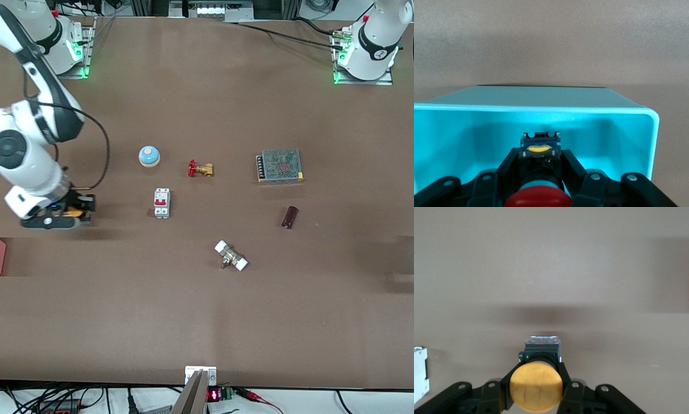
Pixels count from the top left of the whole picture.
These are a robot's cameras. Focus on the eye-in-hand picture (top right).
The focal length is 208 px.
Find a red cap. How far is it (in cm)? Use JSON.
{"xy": [538, 199], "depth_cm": 9.3}
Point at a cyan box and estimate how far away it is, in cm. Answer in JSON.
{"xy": [446, 137], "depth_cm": 14.9}
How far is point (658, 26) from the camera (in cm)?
16.9
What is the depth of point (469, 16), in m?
0.17
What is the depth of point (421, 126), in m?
0.12
